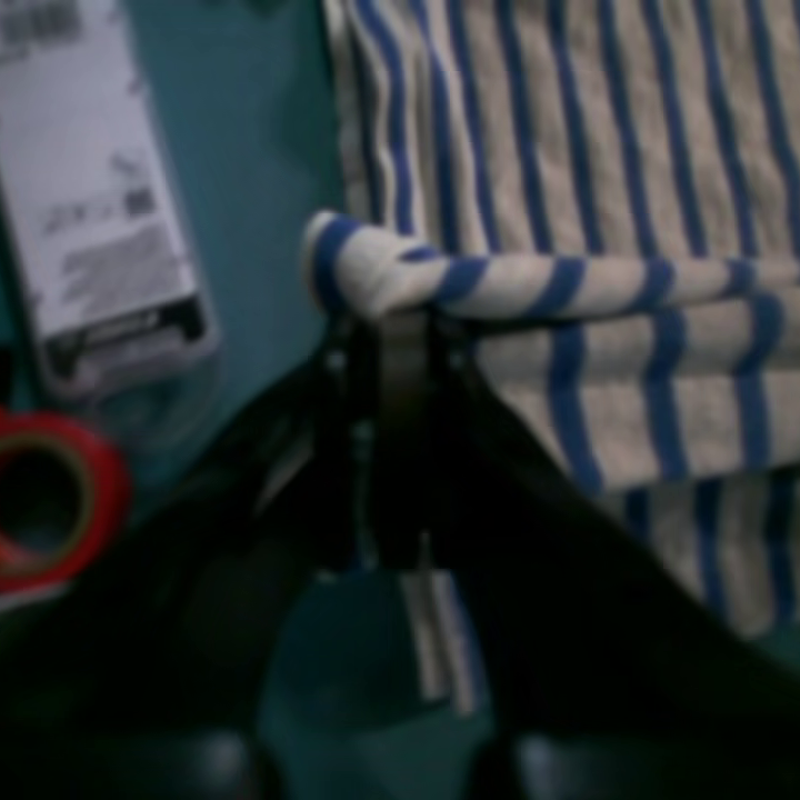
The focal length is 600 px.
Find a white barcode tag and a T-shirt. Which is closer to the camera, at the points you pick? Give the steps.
White barcode tag: pixel (86, 201), depth ≈ 17.5 cm
T-shirt: pixel (723, 222), depth ≈ 20.1 cm
Compare the depths: 17.5 < 20.1
Closer to the camera: white barcode tag
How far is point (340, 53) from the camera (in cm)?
20.4
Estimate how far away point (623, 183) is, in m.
0.200
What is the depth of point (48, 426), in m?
0.168
